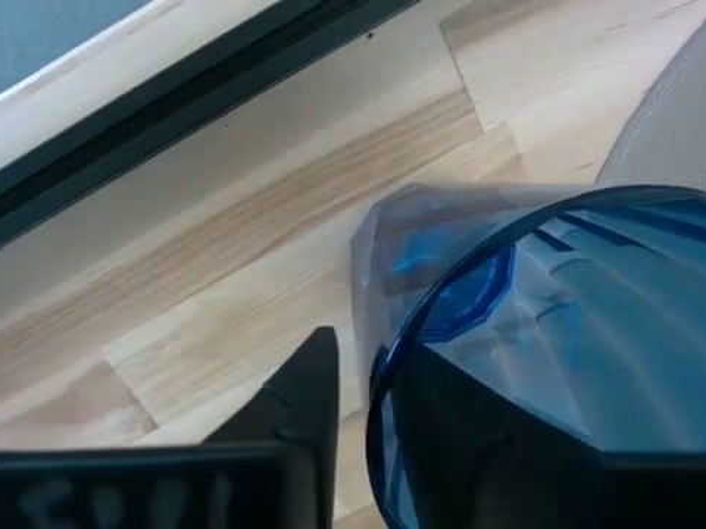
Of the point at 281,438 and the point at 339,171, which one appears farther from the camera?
the point at 339,171

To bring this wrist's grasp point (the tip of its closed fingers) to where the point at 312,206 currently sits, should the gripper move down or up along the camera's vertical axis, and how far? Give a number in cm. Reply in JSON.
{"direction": "up", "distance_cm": 4.2}

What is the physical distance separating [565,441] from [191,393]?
0.558ft

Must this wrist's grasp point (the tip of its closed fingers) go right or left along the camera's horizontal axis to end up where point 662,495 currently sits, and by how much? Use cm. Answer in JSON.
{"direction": "right", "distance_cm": 2.0}

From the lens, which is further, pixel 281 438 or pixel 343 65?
pixel 343 65

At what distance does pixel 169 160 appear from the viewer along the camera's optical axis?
6.76 inches

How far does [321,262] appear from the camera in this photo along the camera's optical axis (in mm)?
191

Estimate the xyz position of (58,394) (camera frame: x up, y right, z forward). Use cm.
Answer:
(-5.4, -12.3, 19.0)

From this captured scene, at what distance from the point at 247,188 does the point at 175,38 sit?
2.20 inches

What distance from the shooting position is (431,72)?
17.7cm

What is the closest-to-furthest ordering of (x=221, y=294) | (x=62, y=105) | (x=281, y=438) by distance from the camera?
(x=281, y=438), (x=62, y=105), (x=221, y=294)

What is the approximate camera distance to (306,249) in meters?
0.189

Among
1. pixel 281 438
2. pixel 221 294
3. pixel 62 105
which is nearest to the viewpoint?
pixel 281 438

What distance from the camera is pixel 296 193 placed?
18.2 centimetres

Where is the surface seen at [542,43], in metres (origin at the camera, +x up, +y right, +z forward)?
(0.082, 0.069, 0.179)

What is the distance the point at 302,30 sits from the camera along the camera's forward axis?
164 millimetres

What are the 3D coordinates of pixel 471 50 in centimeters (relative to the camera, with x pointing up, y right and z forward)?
(7.8, 4.3, 17.6)

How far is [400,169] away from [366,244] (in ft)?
0.104

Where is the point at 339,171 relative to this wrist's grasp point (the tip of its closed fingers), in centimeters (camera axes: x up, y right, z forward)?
(5.6, -0.9, 7.2)

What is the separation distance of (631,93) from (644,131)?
16 mm

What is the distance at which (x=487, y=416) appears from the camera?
0.068 m

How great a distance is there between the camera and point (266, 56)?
0.542ft

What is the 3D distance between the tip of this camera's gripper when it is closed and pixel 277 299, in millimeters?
90

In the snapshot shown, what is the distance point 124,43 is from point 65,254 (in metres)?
0.081

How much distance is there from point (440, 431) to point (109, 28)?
0.542 feet

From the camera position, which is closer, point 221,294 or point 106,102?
point 106,102

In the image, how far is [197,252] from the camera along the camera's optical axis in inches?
7.19
